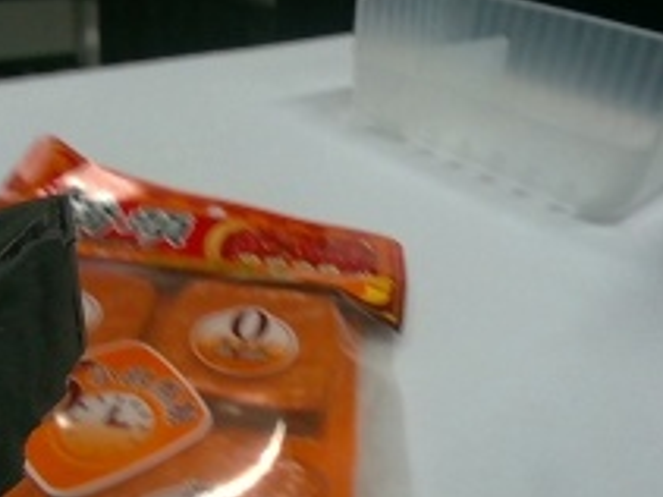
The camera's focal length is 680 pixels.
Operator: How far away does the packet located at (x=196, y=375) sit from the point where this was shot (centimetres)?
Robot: 21.6 centimetres.
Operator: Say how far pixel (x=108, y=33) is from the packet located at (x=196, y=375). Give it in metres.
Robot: 2.353 metres.
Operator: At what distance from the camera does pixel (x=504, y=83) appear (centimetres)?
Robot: 54.9 centimetres.
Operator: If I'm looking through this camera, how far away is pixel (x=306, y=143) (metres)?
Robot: 0.459 metres.
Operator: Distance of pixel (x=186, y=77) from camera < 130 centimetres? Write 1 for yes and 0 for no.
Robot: 1
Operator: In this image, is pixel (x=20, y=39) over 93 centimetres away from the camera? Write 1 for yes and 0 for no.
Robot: 1
